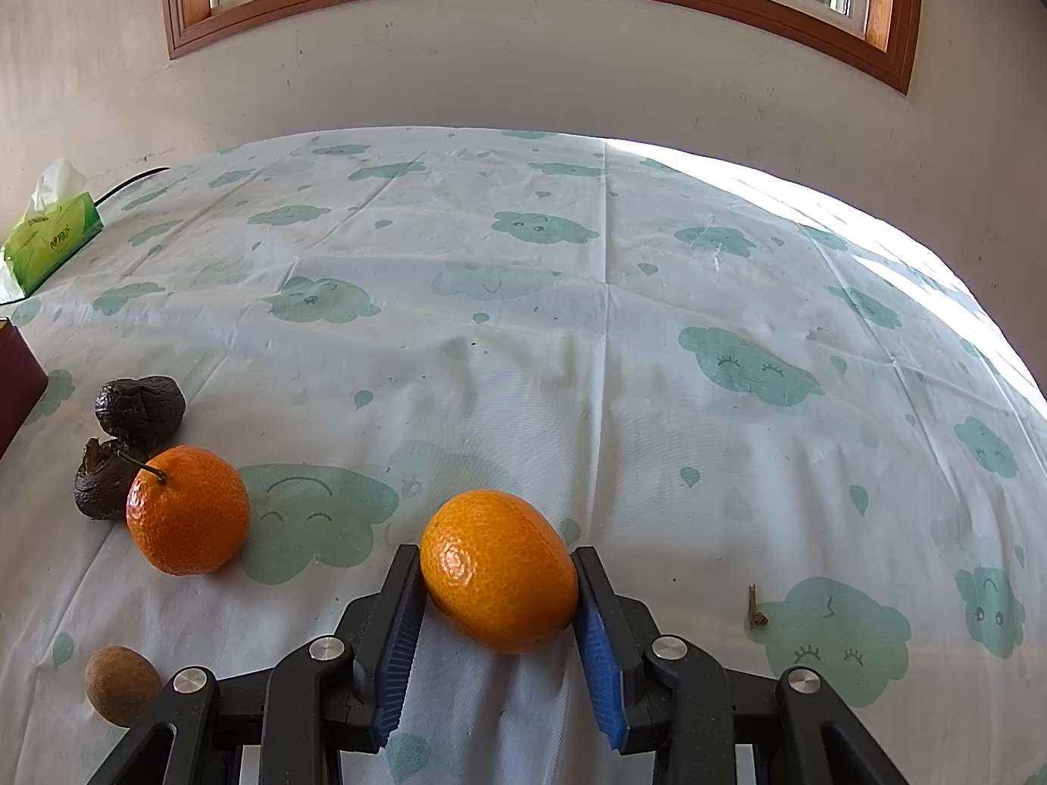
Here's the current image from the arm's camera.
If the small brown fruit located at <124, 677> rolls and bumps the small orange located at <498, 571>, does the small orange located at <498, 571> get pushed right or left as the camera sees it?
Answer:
right
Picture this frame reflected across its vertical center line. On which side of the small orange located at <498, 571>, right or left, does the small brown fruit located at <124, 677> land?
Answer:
right
